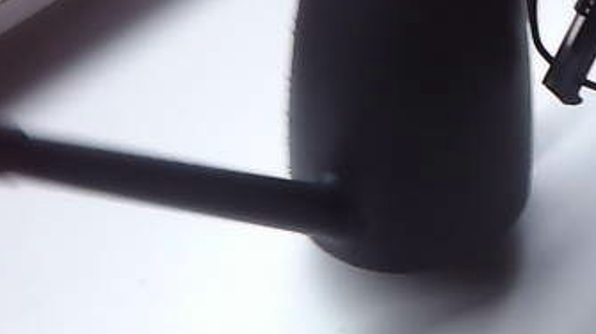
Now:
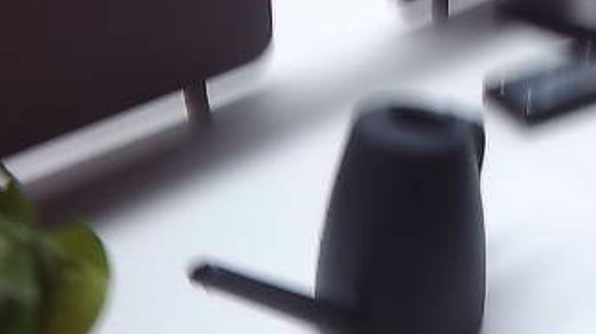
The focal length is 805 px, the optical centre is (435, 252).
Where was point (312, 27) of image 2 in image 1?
out of view
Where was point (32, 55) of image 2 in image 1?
out of view
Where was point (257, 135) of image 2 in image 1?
out of view
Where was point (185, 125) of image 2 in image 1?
out of view
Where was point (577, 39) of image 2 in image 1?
out of view
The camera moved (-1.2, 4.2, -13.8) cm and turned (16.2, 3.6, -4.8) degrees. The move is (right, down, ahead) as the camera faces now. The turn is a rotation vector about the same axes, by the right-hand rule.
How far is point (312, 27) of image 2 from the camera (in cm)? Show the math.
Same point in image 1: out of view, so can't triangulate
Estimated depth ≈ 106.2 cm
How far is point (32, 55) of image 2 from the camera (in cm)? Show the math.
Same point in image 1: out of view, so can't triangulate
Estimated depth ≈ 68.3 cm
